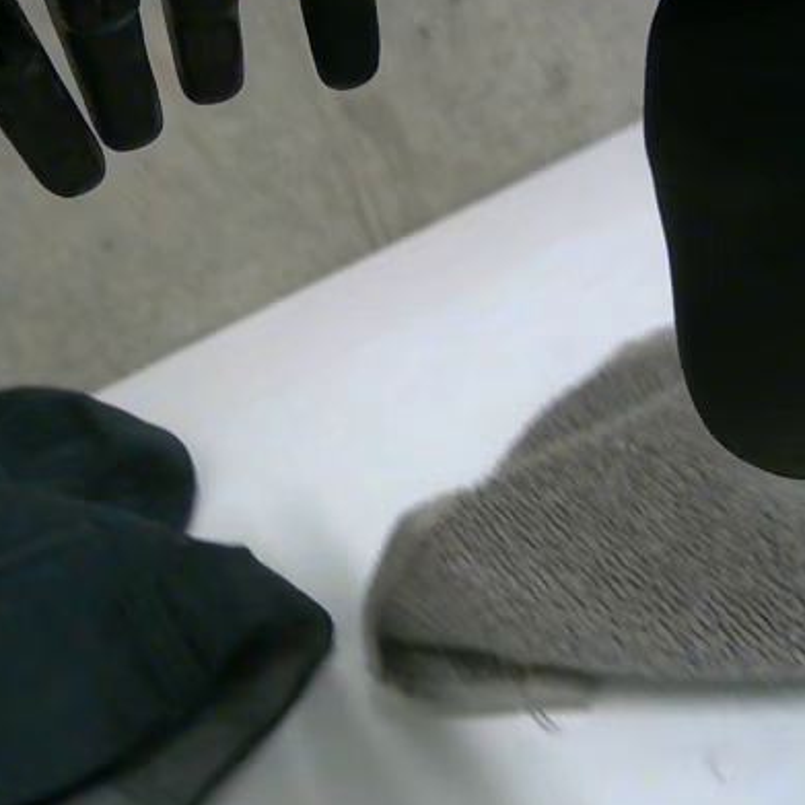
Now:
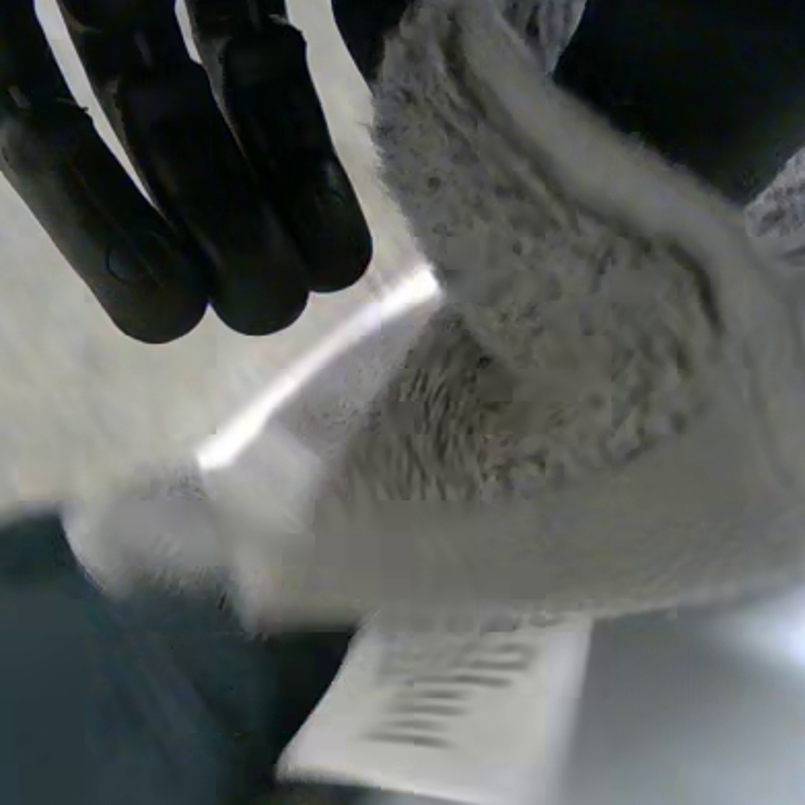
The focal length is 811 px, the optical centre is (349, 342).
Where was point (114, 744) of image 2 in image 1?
[112, 643]
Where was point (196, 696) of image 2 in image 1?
[174, 626]
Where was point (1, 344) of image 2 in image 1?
[31, 213]
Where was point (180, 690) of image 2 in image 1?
[163, 618]
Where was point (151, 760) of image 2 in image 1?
[137, 663]
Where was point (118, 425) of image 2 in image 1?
[118, 307]
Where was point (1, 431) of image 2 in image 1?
[15, 289]
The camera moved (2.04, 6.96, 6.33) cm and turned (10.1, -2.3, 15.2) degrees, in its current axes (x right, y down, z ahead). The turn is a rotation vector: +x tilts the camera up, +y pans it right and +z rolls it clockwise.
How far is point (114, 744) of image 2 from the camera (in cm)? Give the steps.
Match in image 1: (112, 643)
Lens distortion: small
Corrected for the turn = (112, 643) rotated by (-10.1, 2.3, -15.2) degrees = (240, 868)
Disparity in x = 240 - 114 = 126 px
Pixels from centre = 240 - 349 = -109 px
Depth = (focal length · move right - pixels from centre · move ahead) / disparity = (811 · 2.04 - (-109) · 6.33) / 126 = (1654.44 - (-689.97)) / 126 = 2344.41 / 126 = 18.6 cm
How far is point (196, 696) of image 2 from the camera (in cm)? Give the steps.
Match in image 1: (174, 626)
Lens distortion: small
Corrected for the turn = (174, 626) rotated by (-10.1, 2.3, -15.2) degrees = (300, 831)
Disparity in y = 831 - 696 = 135 px
Pixels from centre = 831 - 342 = 489 px
Depth = (focal length · move down - pixels from centre · move ahead) / disparity = (811 · 6.96 - 489 · 6.33) / 135 = (5644.56 - 3095.37) / 135 = 2549.19 / 135 = 18.9 cm
